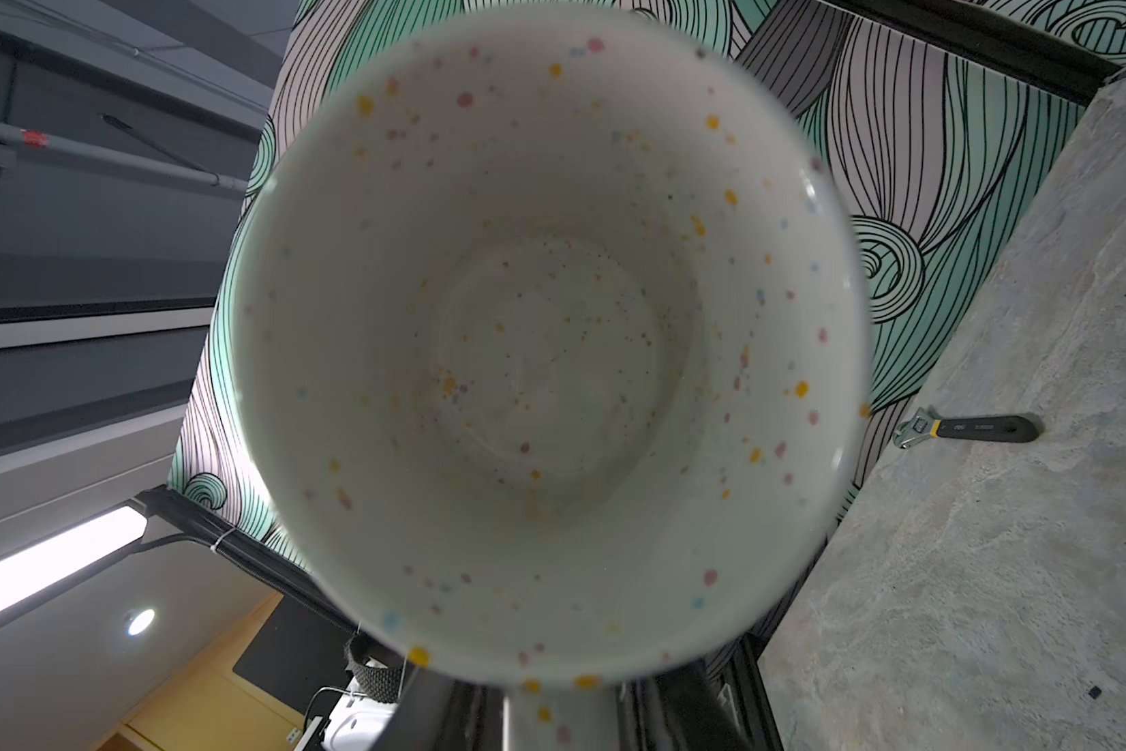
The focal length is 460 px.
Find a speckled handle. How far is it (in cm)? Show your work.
Pixel: (553, 721)
Edges: (504, 719), (617, 719)
Apparent size = 617 - 504 = 113 px
Real size ≈ 1.7 cm
Depth = focal length · real size / apparent size = 460 · 1.7 / 113 = 6.9 cm
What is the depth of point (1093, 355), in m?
0.357
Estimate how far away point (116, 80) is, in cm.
192.2
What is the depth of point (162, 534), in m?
0.742
